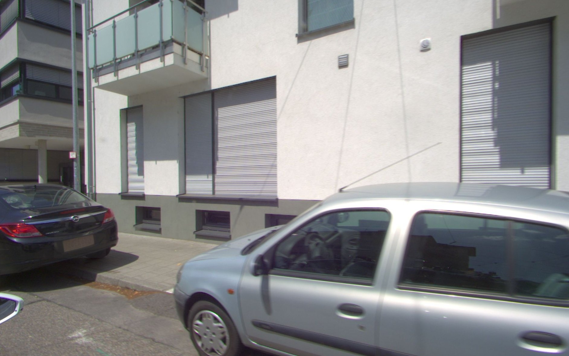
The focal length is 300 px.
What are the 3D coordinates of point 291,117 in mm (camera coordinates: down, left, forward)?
(-1121, -133, 5756)

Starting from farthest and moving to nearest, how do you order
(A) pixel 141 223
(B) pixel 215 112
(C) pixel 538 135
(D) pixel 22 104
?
(D) pixel 22 104
(A) pixel 141 223
(B) pixel 215 112
(C) pixel 538 135

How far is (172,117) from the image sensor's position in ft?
24.7

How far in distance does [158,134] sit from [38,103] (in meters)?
9.06

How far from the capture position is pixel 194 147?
739cm

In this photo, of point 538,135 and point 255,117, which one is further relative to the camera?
point 255,117

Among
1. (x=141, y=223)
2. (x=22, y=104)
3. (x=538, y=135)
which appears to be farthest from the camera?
(x=22, y=104)

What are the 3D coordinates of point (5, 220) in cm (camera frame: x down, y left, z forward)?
(58, 397, 420)

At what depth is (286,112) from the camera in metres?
5.85

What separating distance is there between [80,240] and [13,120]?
1250cm

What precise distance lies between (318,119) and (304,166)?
0.88 meters

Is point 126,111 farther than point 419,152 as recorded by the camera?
Yes

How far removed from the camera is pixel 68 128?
13.5 meters

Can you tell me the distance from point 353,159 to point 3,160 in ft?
66.7

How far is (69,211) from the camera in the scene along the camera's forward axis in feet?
15.2

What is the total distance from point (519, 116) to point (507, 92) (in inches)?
14.8

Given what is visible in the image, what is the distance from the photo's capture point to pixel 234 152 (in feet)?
22.1

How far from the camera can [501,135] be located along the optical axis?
14.1ft

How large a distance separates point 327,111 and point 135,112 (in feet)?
19.9

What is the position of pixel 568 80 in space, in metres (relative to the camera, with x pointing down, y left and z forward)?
(-1.18, -3.61, 3.77)

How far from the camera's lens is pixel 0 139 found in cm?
1405

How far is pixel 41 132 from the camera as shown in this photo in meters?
12.9

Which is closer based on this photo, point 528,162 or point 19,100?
point 528,162
